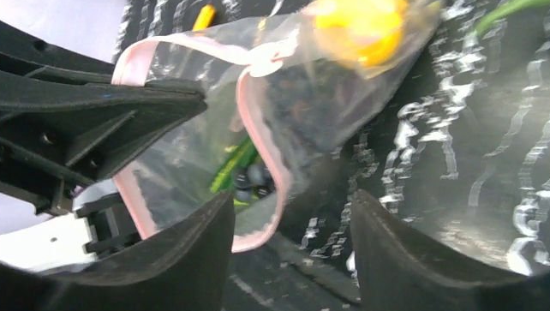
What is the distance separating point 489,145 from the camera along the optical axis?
0.348m

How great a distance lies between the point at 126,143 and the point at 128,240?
1.025 feet

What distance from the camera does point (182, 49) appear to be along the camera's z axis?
189 millimetres

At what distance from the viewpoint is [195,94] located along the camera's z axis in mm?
205

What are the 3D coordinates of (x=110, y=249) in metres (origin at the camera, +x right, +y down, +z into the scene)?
(-0.206, 0.118, 0.479)

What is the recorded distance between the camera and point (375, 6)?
29.1 cm

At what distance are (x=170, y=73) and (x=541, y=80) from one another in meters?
0.324

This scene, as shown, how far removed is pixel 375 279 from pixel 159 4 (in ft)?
2.138

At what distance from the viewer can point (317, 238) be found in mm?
460

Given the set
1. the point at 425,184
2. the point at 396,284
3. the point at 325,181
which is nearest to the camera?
the point at 396,284

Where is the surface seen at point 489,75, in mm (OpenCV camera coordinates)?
(209, -78, 348)

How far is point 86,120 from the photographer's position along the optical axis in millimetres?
196

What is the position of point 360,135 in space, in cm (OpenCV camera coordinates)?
(9.9, -2.3, 42.7)

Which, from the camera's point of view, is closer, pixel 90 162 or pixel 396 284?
pixel 396 284

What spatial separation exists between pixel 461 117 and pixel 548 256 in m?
0.149

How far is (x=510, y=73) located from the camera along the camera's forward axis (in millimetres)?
337

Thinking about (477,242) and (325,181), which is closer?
(477,242)

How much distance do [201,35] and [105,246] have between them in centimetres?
38.3

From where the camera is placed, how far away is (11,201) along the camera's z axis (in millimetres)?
726

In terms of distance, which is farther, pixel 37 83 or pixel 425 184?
pixel 425 184

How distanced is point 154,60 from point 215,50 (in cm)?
3.7

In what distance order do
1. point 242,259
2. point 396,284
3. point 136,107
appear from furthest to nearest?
point 242,259 → point 136,107 → point 396,284

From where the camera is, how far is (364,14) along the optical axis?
0.291 m
